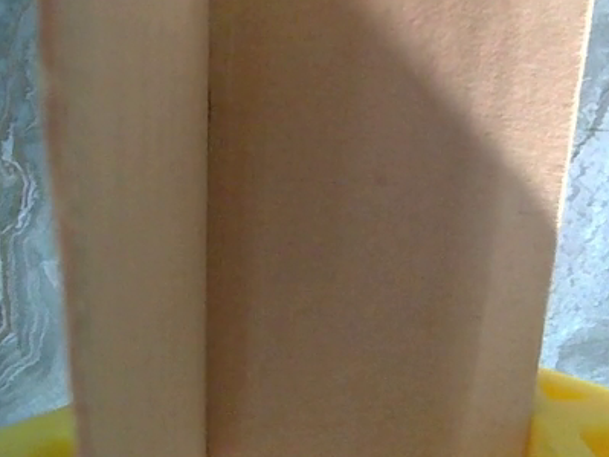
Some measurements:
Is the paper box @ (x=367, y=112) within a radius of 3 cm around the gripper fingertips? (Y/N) N
